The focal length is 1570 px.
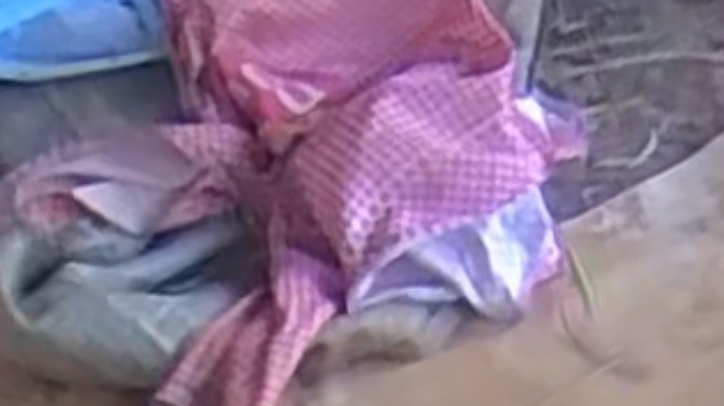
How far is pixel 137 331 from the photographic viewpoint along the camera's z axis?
106.6cm

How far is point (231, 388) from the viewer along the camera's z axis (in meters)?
1.043

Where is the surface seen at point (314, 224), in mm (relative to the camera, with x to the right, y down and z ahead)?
(-36, 16, 1191)

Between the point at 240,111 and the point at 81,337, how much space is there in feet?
0.827

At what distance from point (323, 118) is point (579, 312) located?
247mm

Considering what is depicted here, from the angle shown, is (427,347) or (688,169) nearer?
(427,347)

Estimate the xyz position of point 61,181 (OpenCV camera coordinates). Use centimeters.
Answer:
(-22.7, -1.7, 119.6)

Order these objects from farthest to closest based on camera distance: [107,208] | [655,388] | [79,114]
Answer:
[79,114] → [107,208] → [655,388]

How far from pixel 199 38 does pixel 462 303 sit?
33.8cm

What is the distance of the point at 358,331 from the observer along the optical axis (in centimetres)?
109.6

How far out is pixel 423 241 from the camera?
111.8cm

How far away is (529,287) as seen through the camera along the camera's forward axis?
113.0 cm

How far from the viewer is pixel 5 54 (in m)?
1.423

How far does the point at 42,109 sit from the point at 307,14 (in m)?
0.239

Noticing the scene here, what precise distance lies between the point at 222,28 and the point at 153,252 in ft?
0.690

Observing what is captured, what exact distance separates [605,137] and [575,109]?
0.042 metres

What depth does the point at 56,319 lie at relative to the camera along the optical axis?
3.501ft

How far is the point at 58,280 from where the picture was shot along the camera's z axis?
1.096 m

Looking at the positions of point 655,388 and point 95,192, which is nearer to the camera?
point 655,388

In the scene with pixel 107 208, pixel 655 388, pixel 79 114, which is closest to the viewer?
pixel 655 388

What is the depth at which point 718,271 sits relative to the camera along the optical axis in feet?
3.761

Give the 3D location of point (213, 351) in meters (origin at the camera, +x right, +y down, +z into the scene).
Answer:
(-0.100, 0.100, 1.070)
